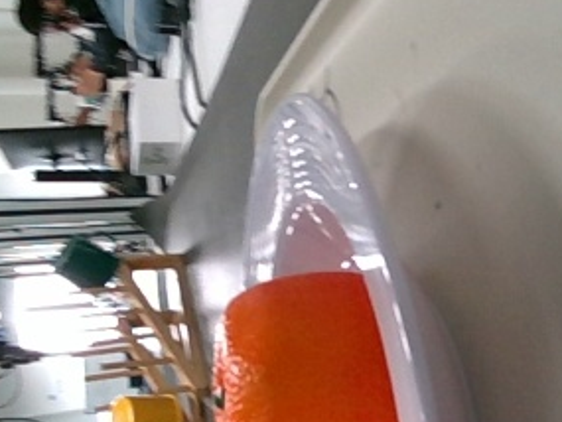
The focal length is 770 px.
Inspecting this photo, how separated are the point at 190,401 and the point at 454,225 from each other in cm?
78.8

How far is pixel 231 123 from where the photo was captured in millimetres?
611

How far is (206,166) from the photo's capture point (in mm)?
774

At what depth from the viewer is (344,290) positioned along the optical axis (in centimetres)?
21.5

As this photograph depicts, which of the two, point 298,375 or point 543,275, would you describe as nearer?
point 543,275

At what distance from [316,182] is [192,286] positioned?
80.5 centimetres

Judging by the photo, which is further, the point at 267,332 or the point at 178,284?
the point at 178,284

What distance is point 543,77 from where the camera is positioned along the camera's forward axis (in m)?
0.163

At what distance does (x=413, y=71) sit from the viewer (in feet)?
0.771

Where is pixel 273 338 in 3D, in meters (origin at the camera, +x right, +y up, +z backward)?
(-0.002, -0.035, -0.207)

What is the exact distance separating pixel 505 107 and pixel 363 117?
10.4 centimetres

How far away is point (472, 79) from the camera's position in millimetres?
196

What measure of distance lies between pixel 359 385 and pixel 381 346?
1.2 cm

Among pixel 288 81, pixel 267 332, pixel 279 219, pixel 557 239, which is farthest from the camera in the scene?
pixel 288 81

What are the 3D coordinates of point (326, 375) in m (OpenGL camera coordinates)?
(0.012, -0.044, -0.203)

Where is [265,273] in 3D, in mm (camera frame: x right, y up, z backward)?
(-5, -24, -289)

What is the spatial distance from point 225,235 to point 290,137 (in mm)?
436

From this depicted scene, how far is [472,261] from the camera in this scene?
0.650 feet

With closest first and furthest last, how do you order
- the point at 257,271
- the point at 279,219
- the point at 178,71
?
1. the point at 279,219
2. the point at 257,271
3. the point at 178,71

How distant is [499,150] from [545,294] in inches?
1.53

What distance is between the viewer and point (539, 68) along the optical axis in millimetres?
165

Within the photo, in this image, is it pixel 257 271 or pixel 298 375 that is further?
pixel 257 271

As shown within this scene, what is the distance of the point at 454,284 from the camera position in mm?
209
